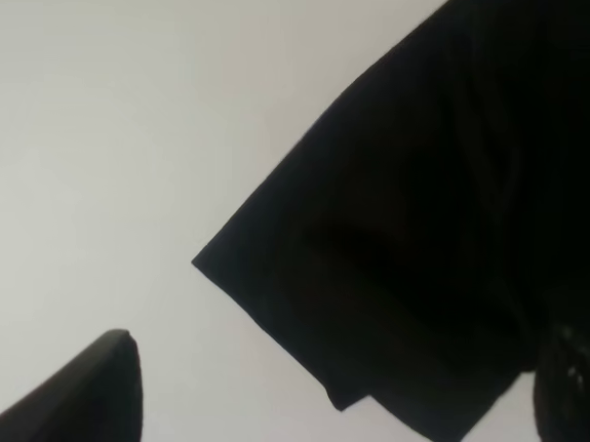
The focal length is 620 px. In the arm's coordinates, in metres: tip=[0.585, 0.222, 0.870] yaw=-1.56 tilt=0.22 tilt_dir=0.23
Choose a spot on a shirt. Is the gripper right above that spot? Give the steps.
Shirt: at (429, 228)
Going straight down, the gripper lands at: (333, 211)
Error right in the picture ≈ 0.039 m
Error up in the picture ≈ -0.007 m
Picture right, in the arm's axes = (cos(yaw), sin(yaw)) = (cos(-1.56), sin(-1.56)) = (0.011, -1.000)
Picture up, in the arm's axes = (-sin(yaw), cos(yaw)) = (1.000, 0.011)
Move = error right * picture right + error up * picture up = 0.039 * (0.011, -1.000) + (-0.007) * (1.000, 0.011) = (-0.007, -0.039) m
Goal = tip + move = (0.585, 0.222) + (-0.007, -0.039) = (0.578, 0.183) m
Distance to move = sqrt((-0.007)^2 + (-0.039)^2) = 0.040 m
Lined up (within 0.02 m)? 0.040 >= 0.02, so no
